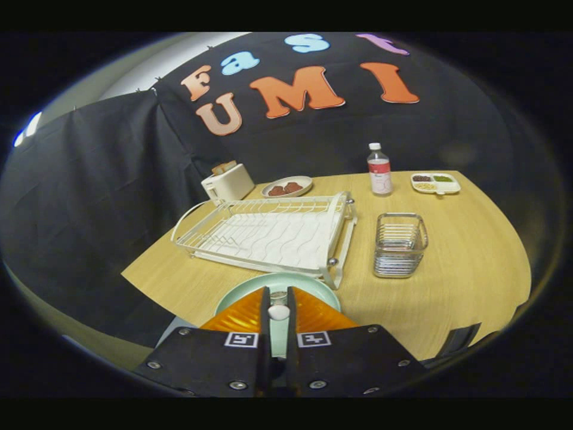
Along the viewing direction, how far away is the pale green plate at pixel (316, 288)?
Roughly 29.7 cm
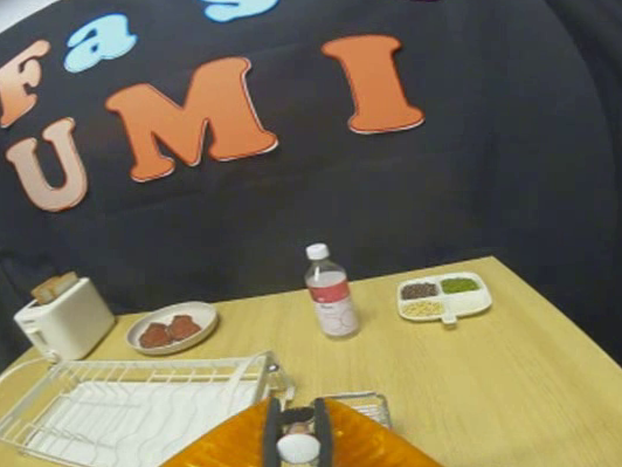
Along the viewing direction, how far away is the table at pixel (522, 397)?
Roughly 37.9 cm
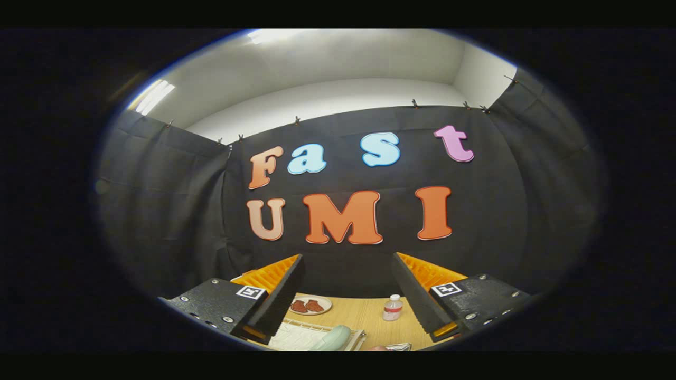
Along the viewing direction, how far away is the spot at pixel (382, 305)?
Roughly 60.1 cm
